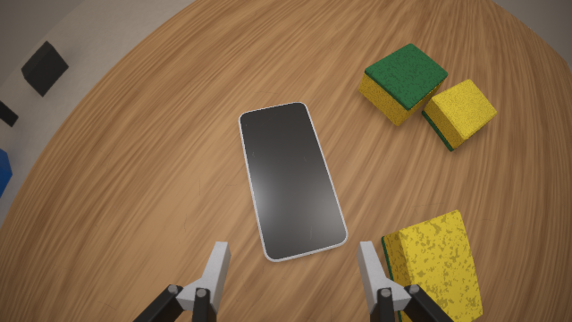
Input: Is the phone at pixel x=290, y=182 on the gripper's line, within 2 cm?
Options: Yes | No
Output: Yes
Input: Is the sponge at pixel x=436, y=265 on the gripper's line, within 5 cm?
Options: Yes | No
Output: No
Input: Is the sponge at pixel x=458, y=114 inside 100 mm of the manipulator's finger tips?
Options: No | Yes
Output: No
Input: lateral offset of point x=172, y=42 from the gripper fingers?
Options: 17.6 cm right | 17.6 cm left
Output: 17.6 cm left
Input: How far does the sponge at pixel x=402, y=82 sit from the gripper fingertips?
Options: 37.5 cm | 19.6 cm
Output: 19.6 cm
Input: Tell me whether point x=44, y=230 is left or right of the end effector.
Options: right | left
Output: left
